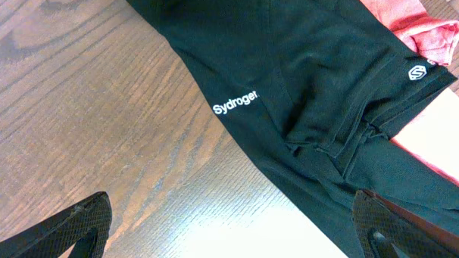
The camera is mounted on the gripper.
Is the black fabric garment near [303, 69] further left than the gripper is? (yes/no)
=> No.
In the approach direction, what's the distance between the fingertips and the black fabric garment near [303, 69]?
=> Approx. 22.4 centimeters.
